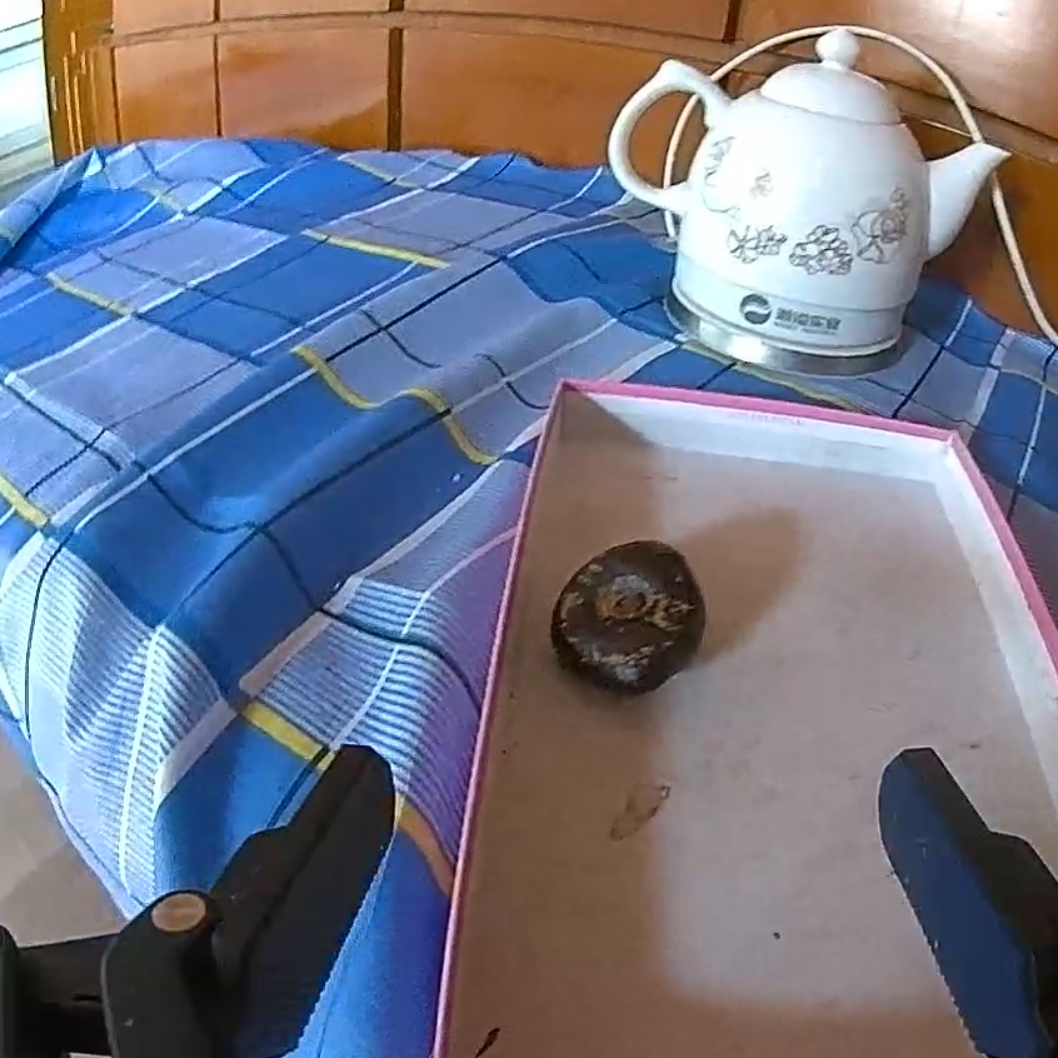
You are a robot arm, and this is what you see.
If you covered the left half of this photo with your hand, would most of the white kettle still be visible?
yes
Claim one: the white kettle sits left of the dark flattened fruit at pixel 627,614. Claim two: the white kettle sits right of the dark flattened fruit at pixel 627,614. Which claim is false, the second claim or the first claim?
the first claim
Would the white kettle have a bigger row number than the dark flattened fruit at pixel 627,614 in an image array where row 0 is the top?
no
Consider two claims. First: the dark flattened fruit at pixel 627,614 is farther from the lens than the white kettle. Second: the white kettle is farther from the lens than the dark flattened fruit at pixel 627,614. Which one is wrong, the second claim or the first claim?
the first claim
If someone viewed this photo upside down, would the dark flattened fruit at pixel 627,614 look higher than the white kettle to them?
yes
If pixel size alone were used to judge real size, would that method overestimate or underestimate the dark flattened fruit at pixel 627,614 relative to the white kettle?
overestimate
